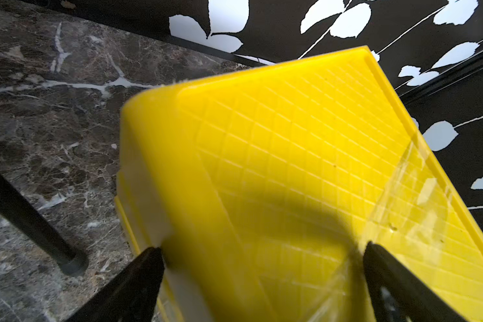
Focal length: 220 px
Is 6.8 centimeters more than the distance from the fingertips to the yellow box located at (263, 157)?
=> Yes.
